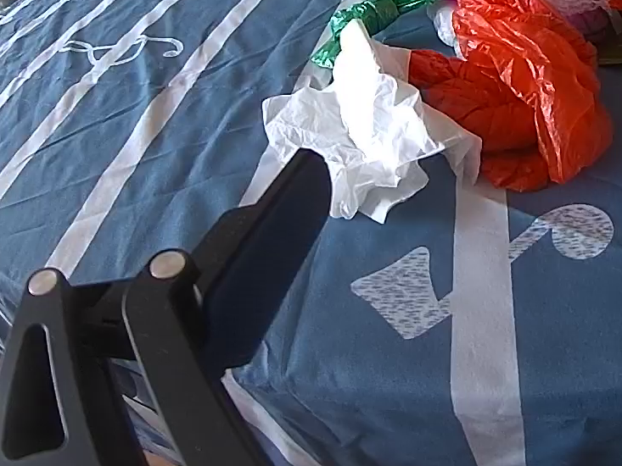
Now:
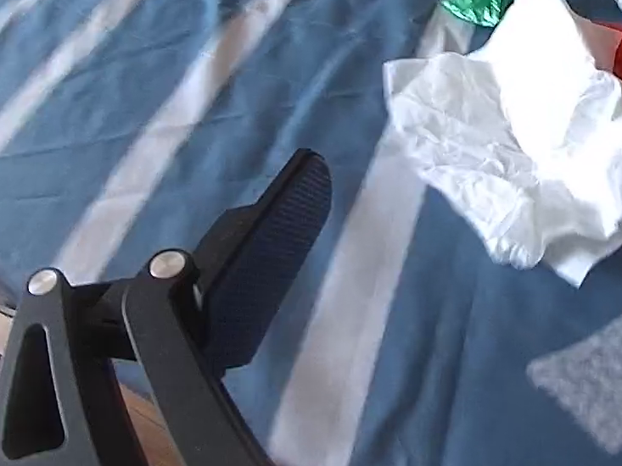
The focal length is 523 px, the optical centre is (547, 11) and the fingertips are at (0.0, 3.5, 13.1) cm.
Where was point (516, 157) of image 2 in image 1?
[352, 151]
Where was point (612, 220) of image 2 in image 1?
[395, 172]
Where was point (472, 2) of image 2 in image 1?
[329, 54]
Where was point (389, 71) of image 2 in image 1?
[264, 106]
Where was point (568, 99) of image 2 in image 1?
[369, 99]
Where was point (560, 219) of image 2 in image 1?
[365, 179]
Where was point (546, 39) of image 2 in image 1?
[356, 63]
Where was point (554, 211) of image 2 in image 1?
[364, 176]
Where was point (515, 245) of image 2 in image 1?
[341, 202]
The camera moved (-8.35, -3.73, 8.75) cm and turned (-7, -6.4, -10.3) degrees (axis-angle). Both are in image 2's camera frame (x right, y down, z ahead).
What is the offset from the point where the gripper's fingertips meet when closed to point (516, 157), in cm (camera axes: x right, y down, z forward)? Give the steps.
Same point in image 1: (352, 151)
Lens distortion: too large to triangulate
Depth: about 22.7 cm
Right of the camera: about -1.4 cm
Down from the camera: about 6.5 cm
From the fingertips = (right, down, depth) - fingertips = (-1.4, 6.5, 22.7) - (0.0, 3.5, 13.1) = (-1.4, 3.0, 9.6) cm
Would closing now pinch that exact spot? no
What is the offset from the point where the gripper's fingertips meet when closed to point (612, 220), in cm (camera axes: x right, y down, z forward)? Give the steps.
Same point in image 1: (395, 172)
Lens distortion: too large to triangulate
Depth: about 18.1 cm
Right of the camera: about 2.4 cm
Down from the camera: about 7.7 cm
From the fingertips = (right, down, depth) - fingertips = (2.4, 7.7, 18.1) - (0.0, 3.5, 13.1) = (2.4, 4.2, 5.0) cm
Would closing now pinch that exact spot? no
